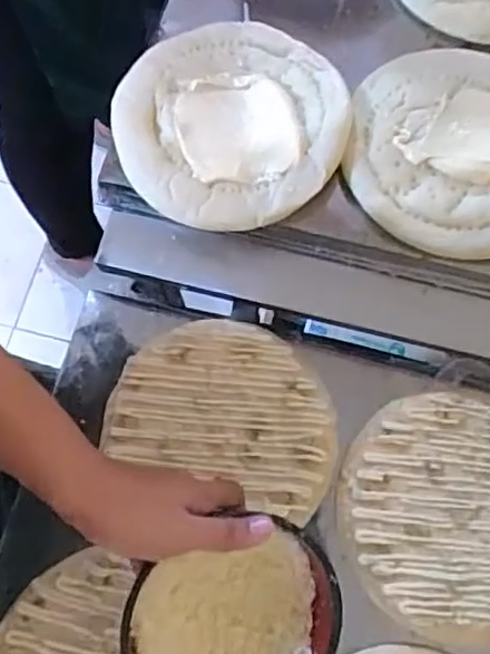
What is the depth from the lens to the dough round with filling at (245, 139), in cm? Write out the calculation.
Opposite edges: (110, 125), (351, 125)
Physical size across the view ≈ 20.7 cm
Size in pixels = 351 - 110 = 241 px
Focal length ≈ 660 px
Depth = focal length · physical size / size in pixels = 660 · 20.7 / 241 = 56.7 cm
